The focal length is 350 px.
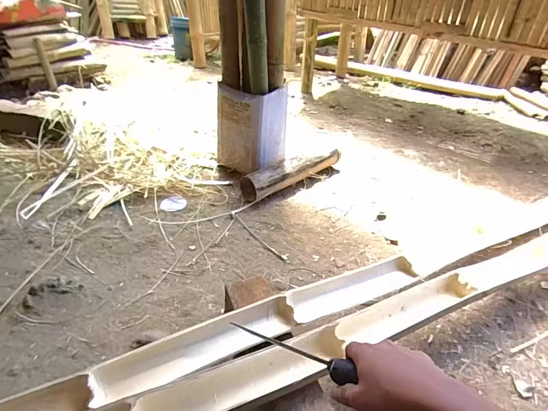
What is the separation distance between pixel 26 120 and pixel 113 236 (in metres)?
0.80

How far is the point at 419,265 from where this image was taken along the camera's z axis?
107.3 cm

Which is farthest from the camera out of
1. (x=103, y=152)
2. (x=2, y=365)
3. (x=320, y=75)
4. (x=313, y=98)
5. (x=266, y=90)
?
(x=320, y=75)

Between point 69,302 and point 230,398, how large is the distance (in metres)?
0.51

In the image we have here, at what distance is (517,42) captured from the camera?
1588 mm

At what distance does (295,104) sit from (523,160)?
4.205 feet

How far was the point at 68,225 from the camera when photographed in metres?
1.16

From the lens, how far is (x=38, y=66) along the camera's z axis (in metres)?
2.08

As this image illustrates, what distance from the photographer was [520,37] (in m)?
1.57

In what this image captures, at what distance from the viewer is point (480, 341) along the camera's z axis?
0.91 m

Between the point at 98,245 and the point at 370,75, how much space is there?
7.655ft

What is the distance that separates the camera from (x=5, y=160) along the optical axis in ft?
4.66

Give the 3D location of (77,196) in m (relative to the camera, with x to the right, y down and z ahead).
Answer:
(-0.704, -0.032, 1.268)

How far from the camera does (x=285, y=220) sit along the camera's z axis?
1238mm

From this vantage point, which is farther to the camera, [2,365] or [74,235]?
[74,235]

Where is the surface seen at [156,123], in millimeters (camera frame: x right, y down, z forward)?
(-551, -388, 1668)

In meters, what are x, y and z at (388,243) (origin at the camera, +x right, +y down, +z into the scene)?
(0.382, 0.127, 1.184)

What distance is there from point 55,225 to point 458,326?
4.089 ft

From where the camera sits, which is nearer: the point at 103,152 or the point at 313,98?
the point at 103,152

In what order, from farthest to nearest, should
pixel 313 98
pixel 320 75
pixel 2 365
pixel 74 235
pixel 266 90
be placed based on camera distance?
pixel 320 75 → pixel 313 98 → pixel 266 90 → pixel 74 235 → pixel 2 365

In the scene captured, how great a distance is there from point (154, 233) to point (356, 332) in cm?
72.5

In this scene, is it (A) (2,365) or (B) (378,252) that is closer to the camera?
(A) (2,365)

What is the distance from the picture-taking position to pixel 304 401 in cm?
66.4
